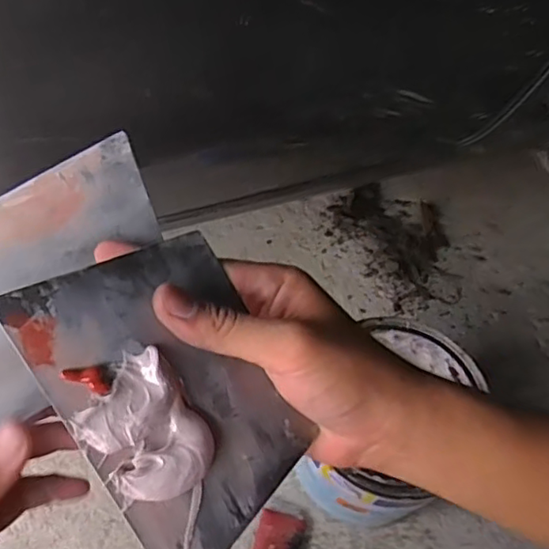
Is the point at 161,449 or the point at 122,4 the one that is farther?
the point at 122,4

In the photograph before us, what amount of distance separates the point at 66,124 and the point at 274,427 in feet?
2.61

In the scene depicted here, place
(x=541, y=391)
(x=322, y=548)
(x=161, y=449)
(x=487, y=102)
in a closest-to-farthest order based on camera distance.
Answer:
1. (x=161, y=449)
2. (x=487, y=102)
3. (x=322, y=548)
4. (x=541, y=391)

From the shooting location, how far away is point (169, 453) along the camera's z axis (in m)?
0.25

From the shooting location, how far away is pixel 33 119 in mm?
934

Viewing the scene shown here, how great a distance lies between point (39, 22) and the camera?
875mm

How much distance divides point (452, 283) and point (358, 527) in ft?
1.13

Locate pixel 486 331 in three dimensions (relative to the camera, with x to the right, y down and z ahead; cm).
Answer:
(27.0, 7.4, 80.1)

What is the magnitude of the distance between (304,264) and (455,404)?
1.890ft

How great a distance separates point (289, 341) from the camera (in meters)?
0.26

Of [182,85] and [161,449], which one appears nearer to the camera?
[161,449]

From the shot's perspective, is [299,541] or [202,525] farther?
[299,541]

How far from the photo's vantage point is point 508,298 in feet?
2.73

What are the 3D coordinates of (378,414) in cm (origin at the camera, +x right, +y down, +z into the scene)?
(4.5, 6.2, 27.0)

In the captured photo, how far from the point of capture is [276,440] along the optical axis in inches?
10.93

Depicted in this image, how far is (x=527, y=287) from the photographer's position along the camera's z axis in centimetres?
84.7

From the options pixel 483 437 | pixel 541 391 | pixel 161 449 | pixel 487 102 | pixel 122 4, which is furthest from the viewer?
pixel 122 4

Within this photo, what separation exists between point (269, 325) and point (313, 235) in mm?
622

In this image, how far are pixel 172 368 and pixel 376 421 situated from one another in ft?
0.31

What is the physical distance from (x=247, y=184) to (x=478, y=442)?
0.31 metres

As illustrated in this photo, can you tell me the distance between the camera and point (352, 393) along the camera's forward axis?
26.3cm

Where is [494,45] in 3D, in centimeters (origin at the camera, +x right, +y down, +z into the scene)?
(15.9, -16.7, 46.1)

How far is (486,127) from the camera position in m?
0.55
